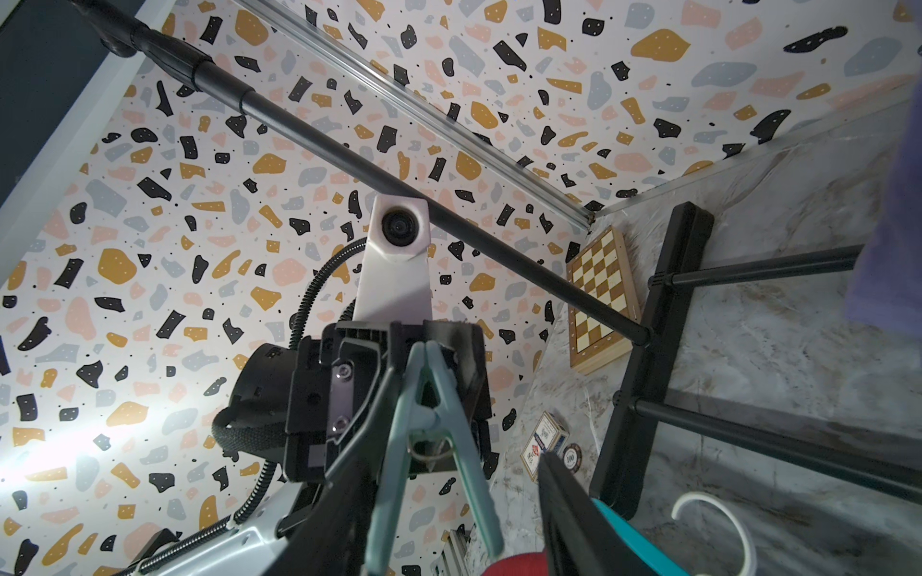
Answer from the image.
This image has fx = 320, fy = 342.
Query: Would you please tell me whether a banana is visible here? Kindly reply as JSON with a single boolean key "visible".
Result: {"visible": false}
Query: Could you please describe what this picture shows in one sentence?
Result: A robot arm with a small camera is near a mint clothespin and a black rack on a marble-patterned surface, in front of a colourful terrazzo-patterned wall.
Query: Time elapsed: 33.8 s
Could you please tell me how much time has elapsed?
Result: The time elapsed is 33.8 s.
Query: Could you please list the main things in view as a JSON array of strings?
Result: ["robot arm with a small camera", "mint clothespin", "black rack with bars", "chessboard", "small card box", "purple cloth", "white hook-shaped object", "red object", "teal object", "terrazzo-patterned wall", "marble-patterned surface"]
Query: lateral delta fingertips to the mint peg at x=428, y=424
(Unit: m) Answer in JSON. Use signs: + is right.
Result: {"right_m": -0.008}
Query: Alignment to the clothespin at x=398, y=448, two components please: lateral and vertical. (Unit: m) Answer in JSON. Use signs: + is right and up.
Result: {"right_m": -0.016, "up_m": 0.009}
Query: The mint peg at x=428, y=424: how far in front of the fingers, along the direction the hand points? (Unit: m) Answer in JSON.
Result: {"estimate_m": 0.005}
